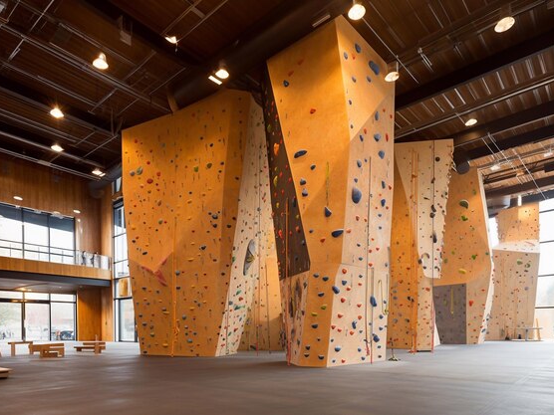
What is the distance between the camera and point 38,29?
7.34m

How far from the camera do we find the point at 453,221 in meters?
12.6

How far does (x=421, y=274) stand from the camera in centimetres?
977

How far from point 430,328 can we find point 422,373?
14.9 feet

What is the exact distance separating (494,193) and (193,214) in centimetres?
1205

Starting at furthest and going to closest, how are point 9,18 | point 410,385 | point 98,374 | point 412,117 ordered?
point 412,117, point 9,18, point 98,374, point 410,385

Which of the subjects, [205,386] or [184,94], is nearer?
[205,386]

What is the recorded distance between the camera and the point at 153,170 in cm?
924

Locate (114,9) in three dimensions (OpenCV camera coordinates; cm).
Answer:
(-247, -301, 677)

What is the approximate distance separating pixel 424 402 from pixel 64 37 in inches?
287

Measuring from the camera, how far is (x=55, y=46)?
7635 mm

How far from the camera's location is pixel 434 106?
9.67m

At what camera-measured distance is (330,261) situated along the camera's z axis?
5.97 metres

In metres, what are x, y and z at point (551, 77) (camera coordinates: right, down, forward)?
(4.98, -2.37, 7.90)

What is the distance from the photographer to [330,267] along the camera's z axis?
595cm

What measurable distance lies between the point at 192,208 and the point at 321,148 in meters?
3.32

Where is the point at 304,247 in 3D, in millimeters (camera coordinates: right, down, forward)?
(388, 562, 6215)

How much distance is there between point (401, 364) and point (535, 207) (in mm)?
12649

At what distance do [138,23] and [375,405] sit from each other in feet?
21.6

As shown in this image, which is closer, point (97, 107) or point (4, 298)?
point (97, 107)

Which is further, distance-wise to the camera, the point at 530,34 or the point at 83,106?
the point at 83,106

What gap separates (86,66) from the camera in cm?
822

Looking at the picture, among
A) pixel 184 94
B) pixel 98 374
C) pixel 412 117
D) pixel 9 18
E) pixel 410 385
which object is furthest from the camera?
pixel 412 117
